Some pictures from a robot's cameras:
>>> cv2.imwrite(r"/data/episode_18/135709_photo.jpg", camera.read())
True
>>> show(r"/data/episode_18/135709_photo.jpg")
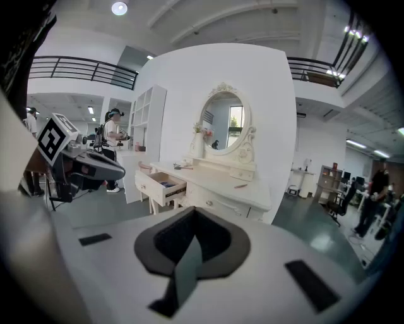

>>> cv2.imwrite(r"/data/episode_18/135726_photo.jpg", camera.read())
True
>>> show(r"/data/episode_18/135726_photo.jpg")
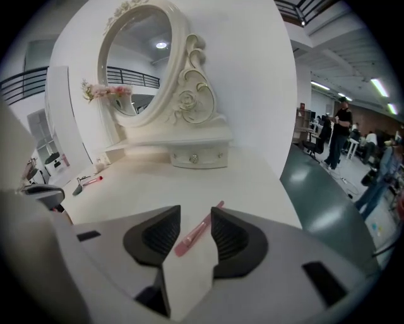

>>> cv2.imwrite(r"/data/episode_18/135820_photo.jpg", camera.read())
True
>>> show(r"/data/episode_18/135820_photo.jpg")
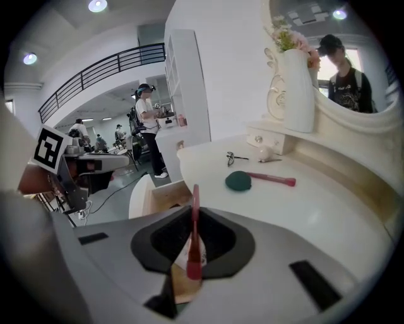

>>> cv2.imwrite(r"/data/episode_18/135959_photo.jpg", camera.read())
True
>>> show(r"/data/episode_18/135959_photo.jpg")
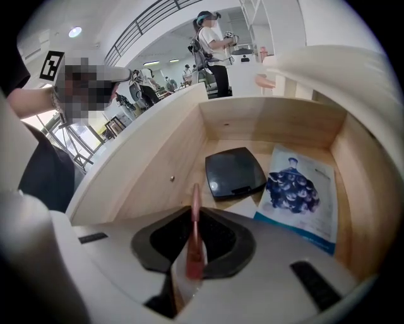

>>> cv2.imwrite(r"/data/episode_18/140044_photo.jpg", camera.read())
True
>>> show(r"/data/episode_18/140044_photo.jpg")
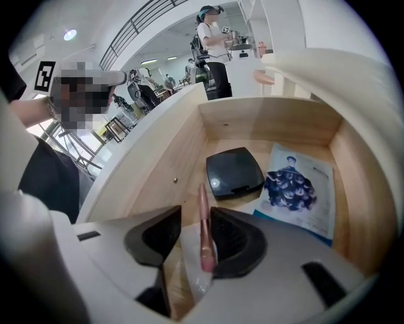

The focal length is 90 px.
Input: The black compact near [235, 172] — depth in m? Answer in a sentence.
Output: The distance between the lens and the black compact near [235, 172] is 0.115 m.
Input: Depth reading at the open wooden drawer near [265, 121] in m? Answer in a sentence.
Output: The open wooden drawer near [265, 121] is at a depth of 0.122 m.
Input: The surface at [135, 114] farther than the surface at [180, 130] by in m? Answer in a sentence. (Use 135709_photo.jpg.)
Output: The depth offset of the surface at [135, 114] relative to the surface at [180, 130] is 0.375 m.
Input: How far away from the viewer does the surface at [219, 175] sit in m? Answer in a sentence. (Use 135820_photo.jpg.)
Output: The distance between the lens and the surface at [219, 175] is 0.236 m.
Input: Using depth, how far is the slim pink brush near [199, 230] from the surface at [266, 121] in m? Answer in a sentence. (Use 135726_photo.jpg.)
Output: As the crow flies, the slim pink brush near [199, 230] to the surface at [266, 121] is 0.387 m.
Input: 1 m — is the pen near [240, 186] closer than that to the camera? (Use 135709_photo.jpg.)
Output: yes
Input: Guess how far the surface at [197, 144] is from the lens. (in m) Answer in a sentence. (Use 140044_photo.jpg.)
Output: Judging by eye, the surface at [197, 144] is 0.152 m from the camera.
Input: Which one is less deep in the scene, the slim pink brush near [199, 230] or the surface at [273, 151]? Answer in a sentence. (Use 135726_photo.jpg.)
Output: Between the slim pink brush near [199, 230] and the surface at [273, 151], the one that comes first in depth is the slim pink brush near [199, 230].
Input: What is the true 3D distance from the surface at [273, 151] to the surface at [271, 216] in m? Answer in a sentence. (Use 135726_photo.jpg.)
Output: The distance from the surface at [273, 151] to the surface at [271, 216] is 0.316 m.
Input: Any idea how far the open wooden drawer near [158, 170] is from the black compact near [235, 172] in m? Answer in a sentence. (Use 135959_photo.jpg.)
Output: The distance separating the open wooden drawer near [158, 170] and the black compact near [235, 172] is roughly 0.086 m.
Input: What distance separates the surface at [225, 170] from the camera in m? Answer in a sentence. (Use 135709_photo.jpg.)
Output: The depth at the surface at [225, 170] is 0.850 m.
